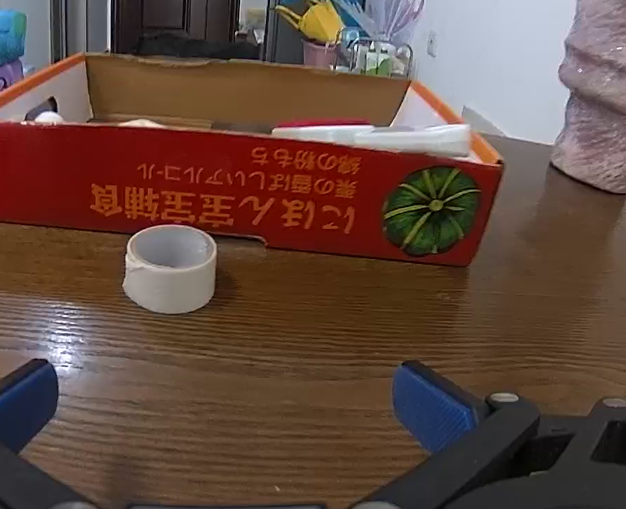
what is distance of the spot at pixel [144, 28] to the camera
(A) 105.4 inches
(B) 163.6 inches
(B) 163.6 inches
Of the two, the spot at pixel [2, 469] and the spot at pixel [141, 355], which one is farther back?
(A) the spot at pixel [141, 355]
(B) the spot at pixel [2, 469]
(A) the spot at pixel [141, 355]
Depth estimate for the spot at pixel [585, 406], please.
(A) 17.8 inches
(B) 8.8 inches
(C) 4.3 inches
(B) 8.8 inches
